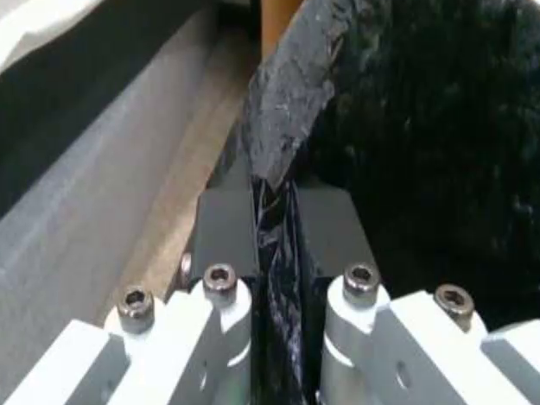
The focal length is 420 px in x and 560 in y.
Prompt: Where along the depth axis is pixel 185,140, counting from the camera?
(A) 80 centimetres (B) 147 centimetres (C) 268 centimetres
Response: (A)

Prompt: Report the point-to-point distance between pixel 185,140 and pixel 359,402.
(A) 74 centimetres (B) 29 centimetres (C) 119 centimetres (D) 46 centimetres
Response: (A)

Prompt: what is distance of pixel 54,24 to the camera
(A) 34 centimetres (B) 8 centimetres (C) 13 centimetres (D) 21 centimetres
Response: (A)

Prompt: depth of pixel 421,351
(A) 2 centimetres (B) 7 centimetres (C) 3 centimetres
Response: (B)

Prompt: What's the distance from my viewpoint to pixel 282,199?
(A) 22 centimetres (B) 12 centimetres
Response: (B)

